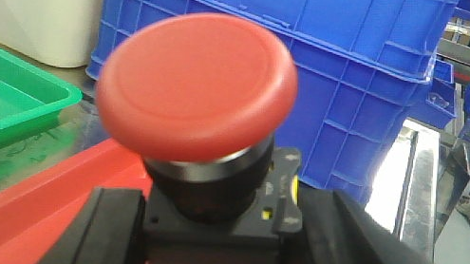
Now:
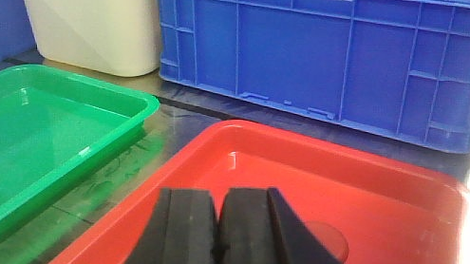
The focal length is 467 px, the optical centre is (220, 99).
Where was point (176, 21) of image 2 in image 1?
[118, 22]
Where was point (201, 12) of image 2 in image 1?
[146, 19]
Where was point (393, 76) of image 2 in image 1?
[310, 121]
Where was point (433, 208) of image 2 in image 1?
hidden
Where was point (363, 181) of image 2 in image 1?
hidden
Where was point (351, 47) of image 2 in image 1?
hidden
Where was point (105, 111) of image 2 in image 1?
[20, 92]
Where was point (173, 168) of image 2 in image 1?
[84, 160]
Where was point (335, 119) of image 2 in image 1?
hidden
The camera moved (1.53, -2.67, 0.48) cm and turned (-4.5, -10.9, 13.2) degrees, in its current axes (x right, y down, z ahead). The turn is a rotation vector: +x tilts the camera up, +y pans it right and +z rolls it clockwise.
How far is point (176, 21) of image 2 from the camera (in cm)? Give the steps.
Same point in image 1: (118, 22)
Lens distortion: small
Without the rotation = (118, 22) rotated by (4.5, 10.9, -13.2) degrees = (188, 2)
Parallax in y = 2 − 21 = -19 px
Pixels from centre = 2 − 99 = -97 px
Depth = (focal length × move down − pixels from centre × move ahead) ÷ parallax = (467 × (-2.67) − (-97) × 0.48) ÷ (-19) = (-1246.89 − (-46.56)) ÷ (-19) = -1200.33 ÷ (-19) = 63.2 cm
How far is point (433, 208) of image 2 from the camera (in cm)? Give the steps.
Same point in image 1: hidden, so can't triangulate
Estimated depth ≈ 41.3 cm
